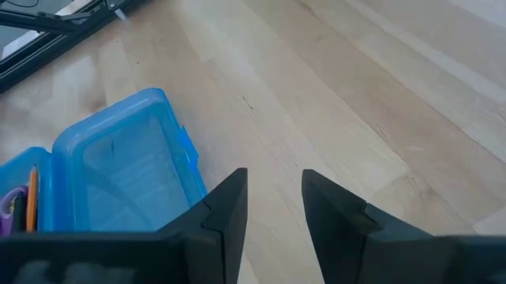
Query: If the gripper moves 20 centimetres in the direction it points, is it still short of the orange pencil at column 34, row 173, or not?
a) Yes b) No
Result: b
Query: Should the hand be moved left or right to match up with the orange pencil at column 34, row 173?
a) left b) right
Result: a
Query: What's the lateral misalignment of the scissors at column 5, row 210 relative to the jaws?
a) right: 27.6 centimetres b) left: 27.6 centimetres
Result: b
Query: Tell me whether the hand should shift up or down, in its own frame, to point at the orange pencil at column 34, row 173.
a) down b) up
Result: a
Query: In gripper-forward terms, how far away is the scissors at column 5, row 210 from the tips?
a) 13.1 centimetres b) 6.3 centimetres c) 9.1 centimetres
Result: a
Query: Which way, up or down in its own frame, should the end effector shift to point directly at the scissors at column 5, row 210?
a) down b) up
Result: a
